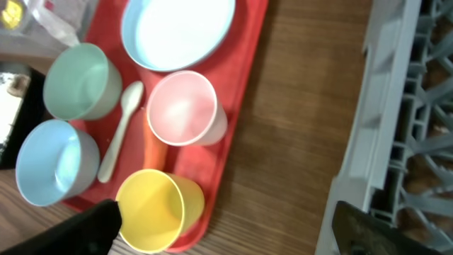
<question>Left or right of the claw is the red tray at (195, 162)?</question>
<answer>Left</answer>
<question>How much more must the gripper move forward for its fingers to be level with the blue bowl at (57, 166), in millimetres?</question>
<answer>Around 232 millimeters</answer>
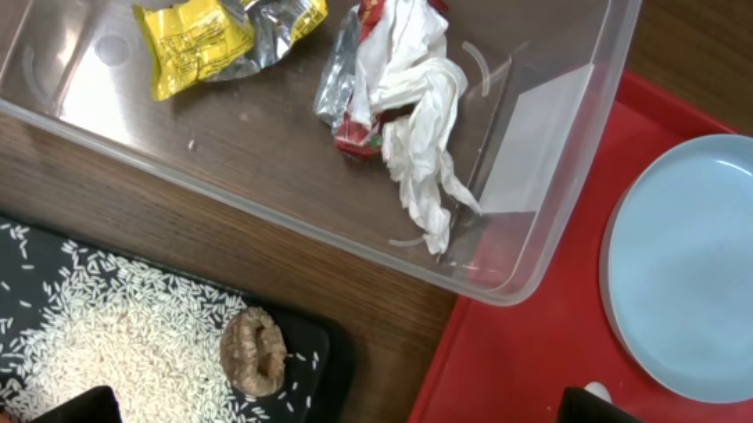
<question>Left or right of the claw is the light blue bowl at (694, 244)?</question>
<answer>Right</answer>
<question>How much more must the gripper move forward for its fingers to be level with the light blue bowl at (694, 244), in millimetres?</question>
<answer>Around 224 millimeters</answer>
